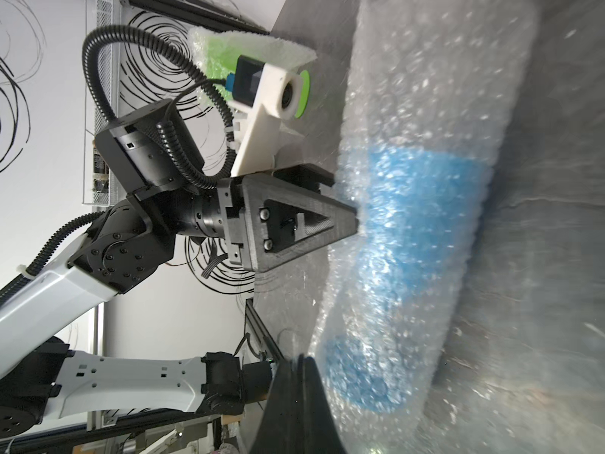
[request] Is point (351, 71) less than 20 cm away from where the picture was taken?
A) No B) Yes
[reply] B
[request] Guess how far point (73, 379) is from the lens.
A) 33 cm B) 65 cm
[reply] A
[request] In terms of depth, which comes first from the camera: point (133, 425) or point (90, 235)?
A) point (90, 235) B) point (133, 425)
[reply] A
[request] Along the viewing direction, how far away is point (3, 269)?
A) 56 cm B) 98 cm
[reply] A
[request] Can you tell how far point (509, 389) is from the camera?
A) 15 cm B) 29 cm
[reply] A
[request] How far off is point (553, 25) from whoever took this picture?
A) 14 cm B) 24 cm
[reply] A
